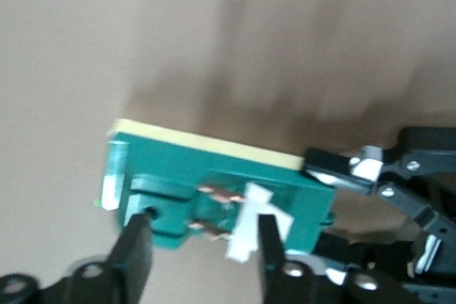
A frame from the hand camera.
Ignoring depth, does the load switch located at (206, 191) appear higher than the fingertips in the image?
yes
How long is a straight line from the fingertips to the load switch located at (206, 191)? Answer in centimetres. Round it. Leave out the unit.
4
